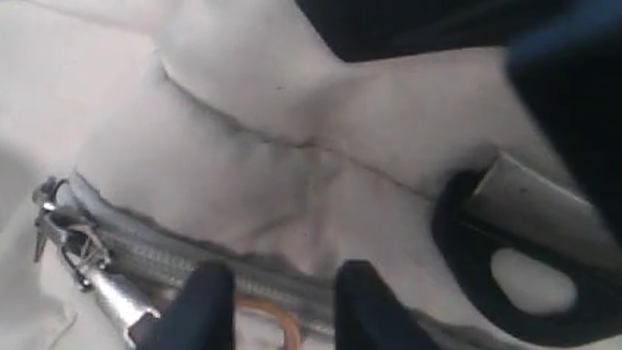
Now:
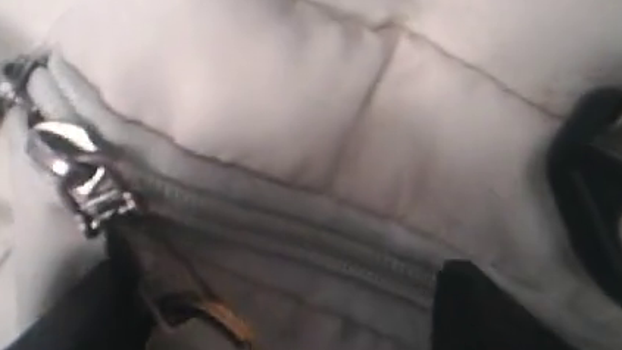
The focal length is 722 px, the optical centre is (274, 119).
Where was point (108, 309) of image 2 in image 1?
on the gripper
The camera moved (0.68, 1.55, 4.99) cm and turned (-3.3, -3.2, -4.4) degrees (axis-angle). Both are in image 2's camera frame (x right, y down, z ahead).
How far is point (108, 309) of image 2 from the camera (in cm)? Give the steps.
In image 1: it moves with the camera, so can't triangulate
Depth ≈ 9.9 cm
